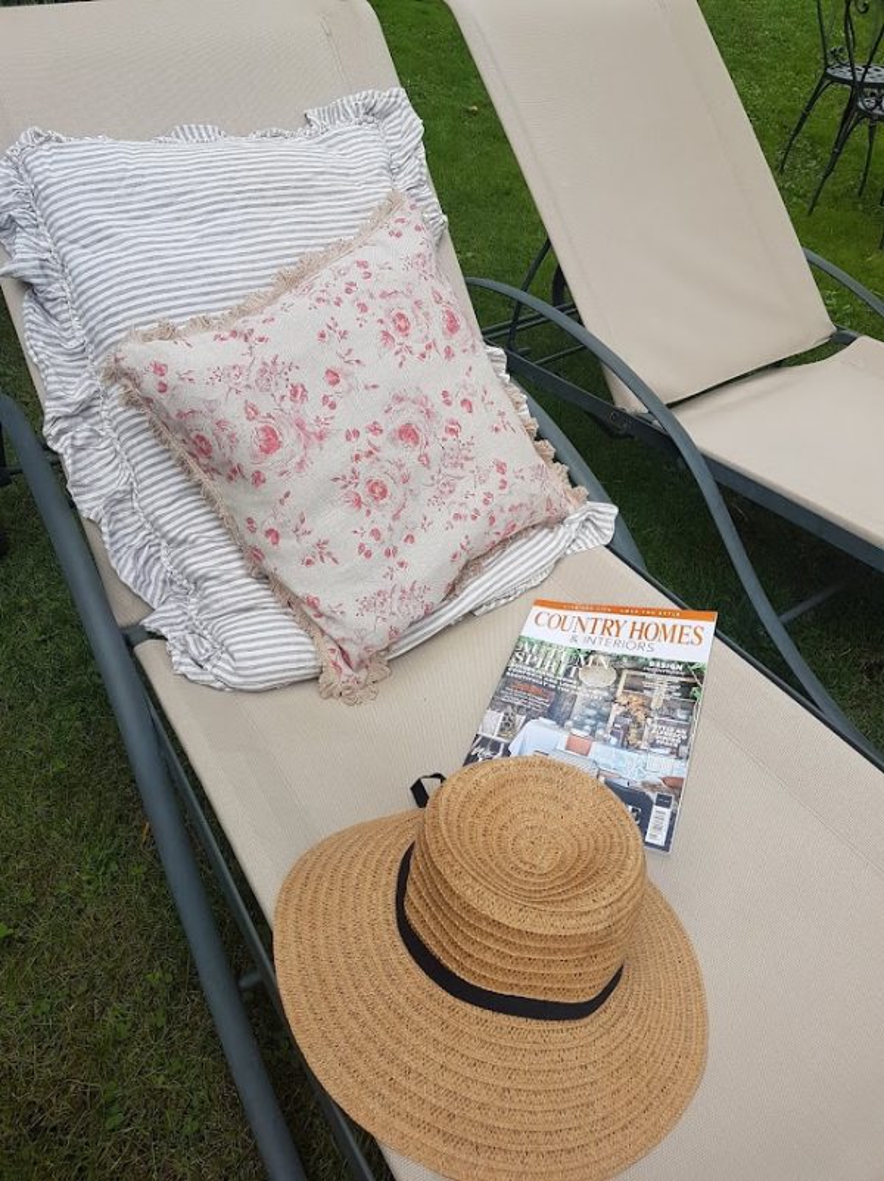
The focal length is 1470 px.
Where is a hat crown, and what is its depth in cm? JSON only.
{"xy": [526, 878], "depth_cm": 134.3}
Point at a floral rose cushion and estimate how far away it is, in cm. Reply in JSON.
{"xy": [348, 438], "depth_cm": 177.6}
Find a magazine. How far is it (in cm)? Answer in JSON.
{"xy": [607, 702], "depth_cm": 183.5}
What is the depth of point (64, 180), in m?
1.84
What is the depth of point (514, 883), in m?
1.34
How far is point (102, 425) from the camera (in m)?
1.87
